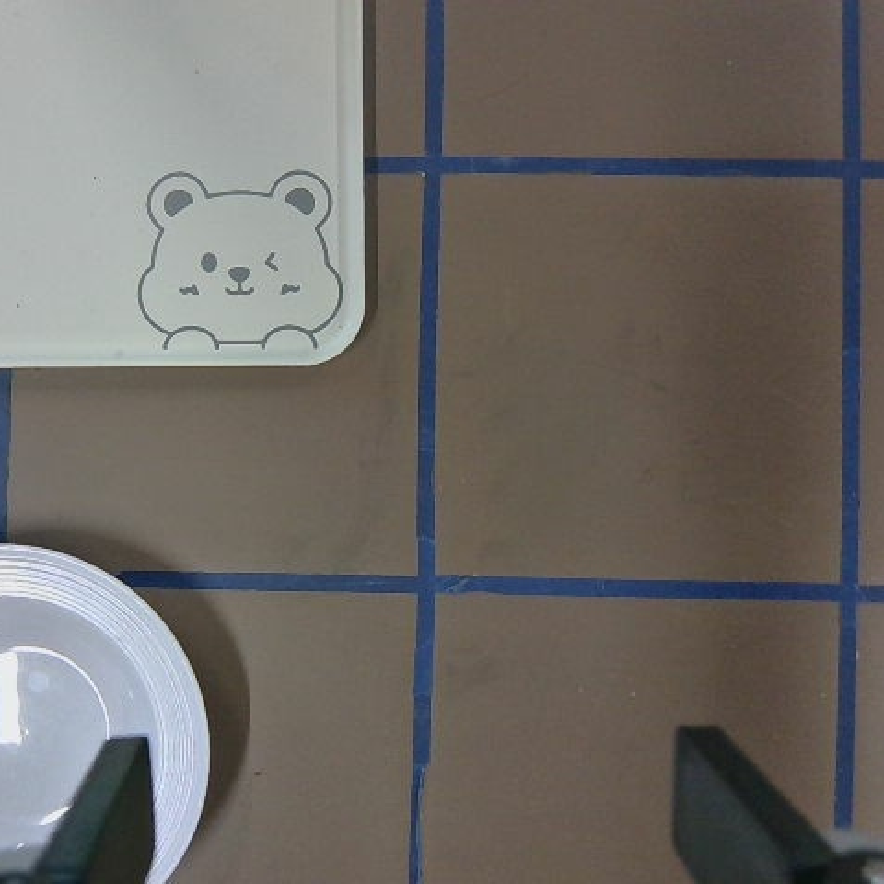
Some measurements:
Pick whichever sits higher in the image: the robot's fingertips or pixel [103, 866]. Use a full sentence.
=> In the image, the robot's fingertips appear higher than pixel [103, 866].
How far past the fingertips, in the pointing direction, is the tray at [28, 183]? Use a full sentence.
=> The forward distance from the fingertips along the gripper's pointing direction to the tray at [28, 183] is 35.2 cm.
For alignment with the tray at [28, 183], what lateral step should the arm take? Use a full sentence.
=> The side-to-side move that centers the gripper on the tray at [28, 183] is 19.5 cm to the left.
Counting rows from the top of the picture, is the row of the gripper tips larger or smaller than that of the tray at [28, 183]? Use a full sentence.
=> The row number is larger for the gripper tips.
